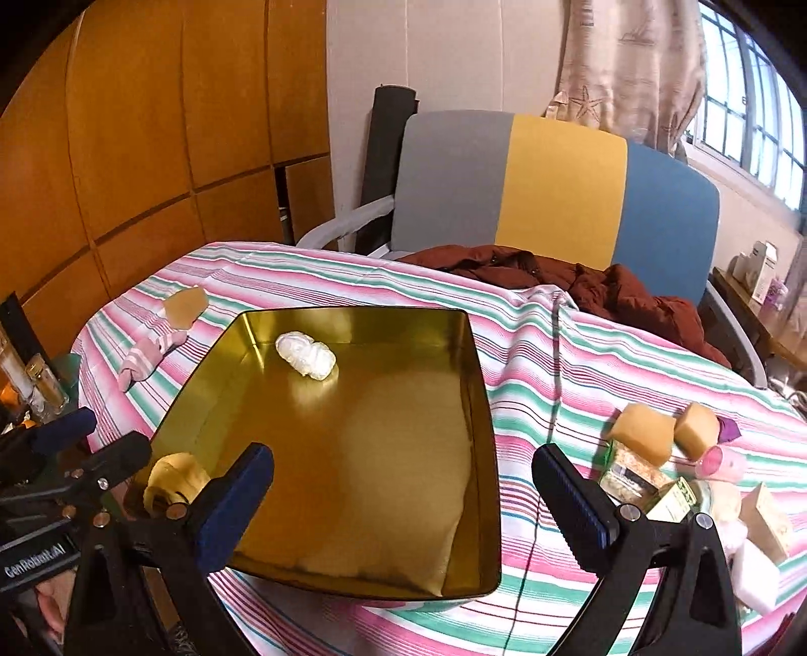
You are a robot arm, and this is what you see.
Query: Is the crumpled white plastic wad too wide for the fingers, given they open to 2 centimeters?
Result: Yes
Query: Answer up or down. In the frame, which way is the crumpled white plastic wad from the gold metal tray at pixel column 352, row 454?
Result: up
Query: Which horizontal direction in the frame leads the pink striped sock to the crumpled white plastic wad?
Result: right
